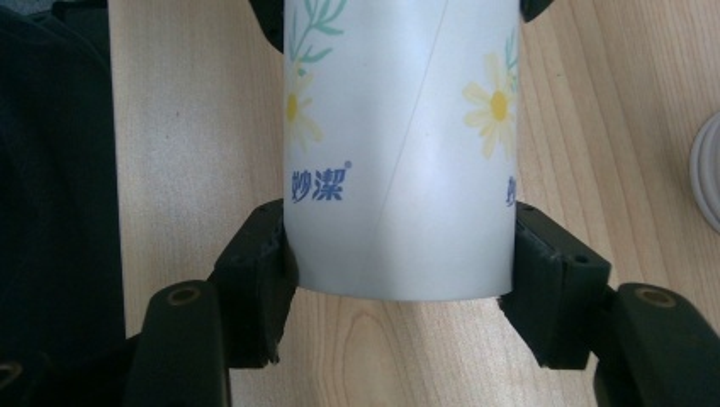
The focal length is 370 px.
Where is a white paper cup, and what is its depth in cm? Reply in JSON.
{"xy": [401, 112], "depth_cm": 5.9}
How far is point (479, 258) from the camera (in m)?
0.067
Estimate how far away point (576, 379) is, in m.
0.151
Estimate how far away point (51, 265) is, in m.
0.192
